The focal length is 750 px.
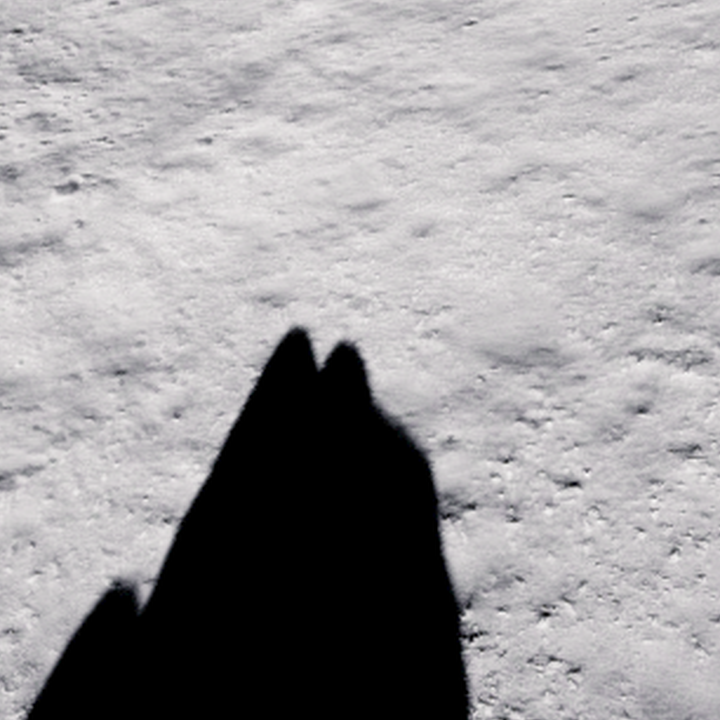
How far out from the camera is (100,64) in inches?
632

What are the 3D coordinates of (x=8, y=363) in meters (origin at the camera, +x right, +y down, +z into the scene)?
(-5.23, -0.05, 11.74)

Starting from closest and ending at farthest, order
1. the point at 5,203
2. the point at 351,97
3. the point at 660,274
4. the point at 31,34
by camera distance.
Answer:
the point at 660,274 < the point at 351,97 < the point at 5,203 < the point at 31,34

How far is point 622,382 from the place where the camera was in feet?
27.5

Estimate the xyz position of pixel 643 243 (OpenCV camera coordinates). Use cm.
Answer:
(362, -150, 933)

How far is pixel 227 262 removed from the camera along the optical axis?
11.8m

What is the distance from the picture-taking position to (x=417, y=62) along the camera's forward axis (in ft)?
43.0

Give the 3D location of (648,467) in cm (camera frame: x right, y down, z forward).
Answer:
(290, 101, 776)

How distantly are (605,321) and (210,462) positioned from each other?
5.10 m

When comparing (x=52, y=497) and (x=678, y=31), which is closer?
(x=52, y=497)

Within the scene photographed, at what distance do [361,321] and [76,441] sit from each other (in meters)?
4.09

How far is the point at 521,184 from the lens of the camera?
10668 millimetres

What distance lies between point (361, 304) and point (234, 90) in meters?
6.42

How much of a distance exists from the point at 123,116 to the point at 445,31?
667cm

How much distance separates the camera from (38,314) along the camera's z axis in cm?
1221

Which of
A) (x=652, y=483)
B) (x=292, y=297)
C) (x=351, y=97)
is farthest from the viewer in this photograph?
(x=351, y=97)

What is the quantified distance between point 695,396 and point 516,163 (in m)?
4.60

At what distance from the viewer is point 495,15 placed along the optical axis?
13226mm

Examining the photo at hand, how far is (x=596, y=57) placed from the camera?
1168cm

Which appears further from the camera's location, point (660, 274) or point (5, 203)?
point (5, 203)

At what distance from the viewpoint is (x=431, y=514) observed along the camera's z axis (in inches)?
329

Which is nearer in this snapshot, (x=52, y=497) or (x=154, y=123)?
(x=52, y=497)

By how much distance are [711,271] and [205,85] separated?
1041 cm
